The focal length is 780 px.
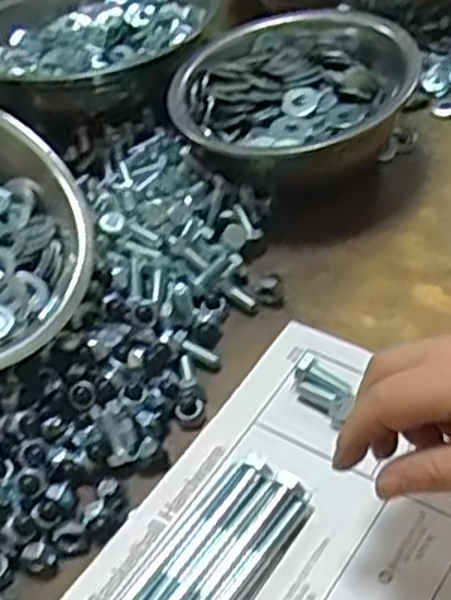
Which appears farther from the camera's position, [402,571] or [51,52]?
[51,52]

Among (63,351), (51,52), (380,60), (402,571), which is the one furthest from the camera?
(51,52)

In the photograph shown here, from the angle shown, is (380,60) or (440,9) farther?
(440,9)

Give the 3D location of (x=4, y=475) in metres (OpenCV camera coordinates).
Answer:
(-0.119, 0.096, 0.428)

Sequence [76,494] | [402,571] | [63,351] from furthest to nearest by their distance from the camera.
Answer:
[63,351], [76,494], [402,571]

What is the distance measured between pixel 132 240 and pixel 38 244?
6.6 centimetres

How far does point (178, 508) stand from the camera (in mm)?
394

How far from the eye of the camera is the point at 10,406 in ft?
1.457

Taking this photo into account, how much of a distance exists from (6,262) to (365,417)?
0.855 feet

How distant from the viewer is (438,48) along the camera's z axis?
2.269ft

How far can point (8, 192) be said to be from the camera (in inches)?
20.12

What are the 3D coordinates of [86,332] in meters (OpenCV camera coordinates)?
(-0.083, 0.021, 0.483)

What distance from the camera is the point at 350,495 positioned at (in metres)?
0.380

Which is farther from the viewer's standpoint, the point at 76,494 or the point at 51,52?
the point at 51,52

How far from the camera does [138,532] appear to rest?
0.390 m

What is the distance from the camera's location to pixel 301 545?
37.1cm

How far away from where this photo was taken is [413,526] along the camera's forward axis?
0.364 metres

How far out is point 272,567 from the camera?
0.365 metres

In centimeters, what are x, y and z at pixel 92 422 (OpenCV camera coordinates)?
(-7.5, 7.0, 44.5)

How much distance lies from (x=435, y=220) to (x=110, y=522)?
1.011 ft

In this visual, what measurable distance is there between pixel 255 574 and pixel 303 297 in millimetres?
209

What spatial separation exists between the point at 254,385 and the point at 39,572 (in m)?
0.154

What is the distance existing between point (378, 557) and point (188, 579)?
0.091m
